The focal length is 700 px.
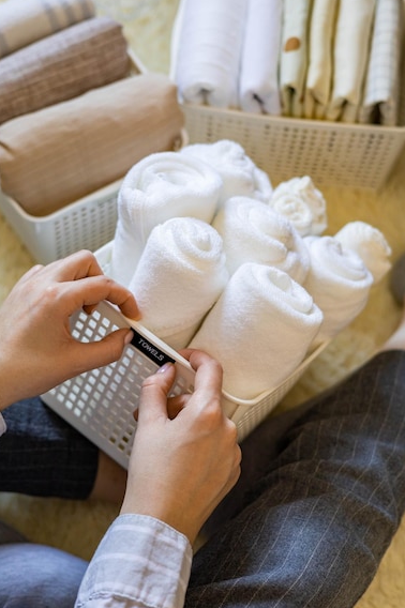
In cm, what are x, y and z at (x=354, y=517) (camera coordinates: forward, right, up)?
(82, 18, -25)

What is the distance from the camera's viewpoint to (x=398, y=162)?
4.47ft

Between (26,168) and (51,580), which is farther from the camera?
(26,168)

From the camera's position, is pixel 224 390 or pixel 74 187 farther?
pixel 74 187

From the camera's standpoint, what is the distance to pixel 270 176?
4.23 ft

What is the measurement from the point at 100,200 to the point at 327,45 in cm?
47

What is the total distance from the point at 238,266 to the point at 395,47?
0.61 metres

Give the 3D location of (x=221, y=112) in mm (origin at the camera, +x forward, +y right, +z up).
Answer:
(1162, 31, 320)

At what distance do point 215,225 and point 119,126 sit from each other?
0.29 m

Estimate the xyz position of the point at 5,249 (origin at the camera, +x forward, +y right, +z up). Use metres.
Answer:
(1.20, -0.34, 0.09)

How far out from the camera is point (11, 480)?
92 cm

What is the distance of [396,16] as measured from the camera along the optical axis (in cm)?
119

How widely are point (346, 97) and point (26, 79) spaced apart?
1.65 feet

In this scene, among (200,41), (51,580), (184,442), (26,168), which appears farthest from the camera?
(200,41)

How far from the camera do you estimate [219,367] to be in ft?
2.39

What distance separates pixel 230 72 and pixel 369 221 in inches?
15.2

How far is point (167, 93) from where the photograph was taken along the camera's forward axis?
40.9 inches

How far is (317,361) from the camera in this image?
3.86 feet

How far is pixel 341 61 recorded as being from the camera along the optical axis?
114 cm

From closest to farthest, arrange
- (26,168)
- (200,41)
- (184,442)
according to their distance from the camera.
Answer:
(184,442)
(26,168)
(200,41)

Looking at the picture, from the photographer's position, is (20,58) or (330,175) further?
(330,175)

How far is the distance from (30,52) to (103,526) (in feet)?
2.33

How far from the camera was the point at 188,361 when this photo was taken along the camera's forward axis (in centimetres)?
76
